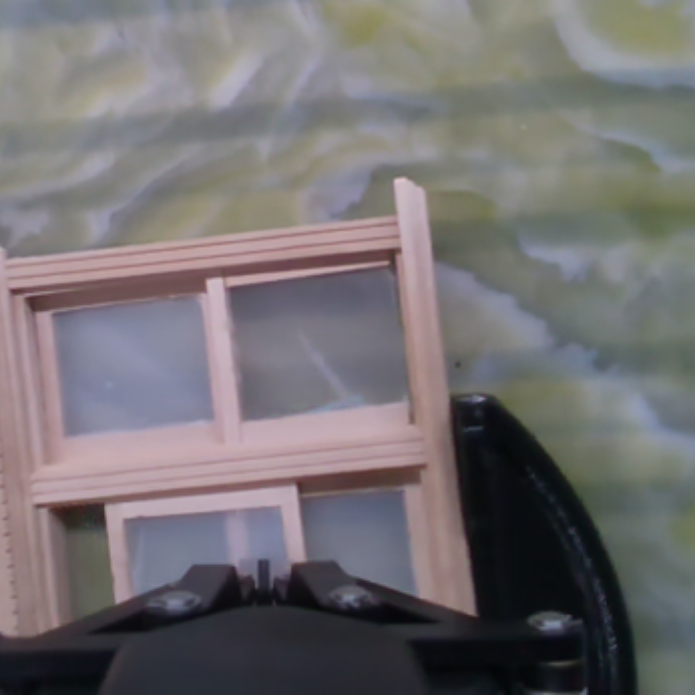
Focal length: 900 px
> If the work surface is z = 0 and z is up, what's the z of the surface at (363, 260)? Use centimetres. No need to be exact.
2 cm
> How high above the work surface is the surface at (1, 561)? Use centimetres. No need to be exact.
2 cm
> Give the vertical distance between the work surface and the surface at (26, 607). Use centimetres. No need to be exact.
2 cm
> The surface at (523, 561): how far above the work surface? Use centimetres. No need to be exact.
2 cm
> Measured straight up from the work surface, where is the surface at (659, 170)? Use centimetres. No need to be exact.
0 cm
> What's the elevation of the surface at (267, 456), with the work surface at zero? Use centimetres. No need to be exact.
2 cm
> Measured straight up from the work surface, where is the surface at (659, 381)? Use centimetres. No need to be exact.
0 cm
